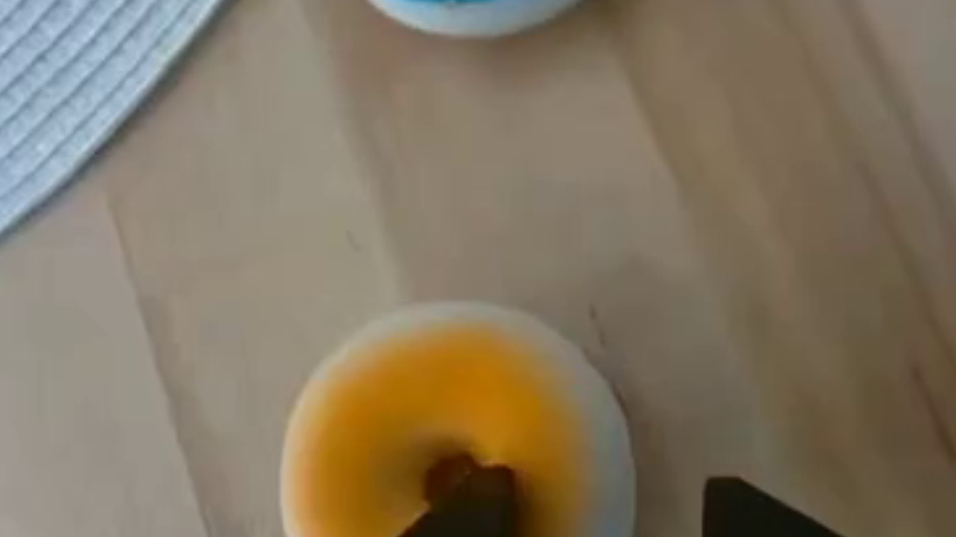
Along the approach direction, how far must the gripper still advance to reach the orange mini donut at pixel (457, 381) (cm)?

about 0.6 cm

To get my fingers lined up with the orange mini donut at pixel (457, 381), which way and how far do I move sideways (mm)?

left 21 mm

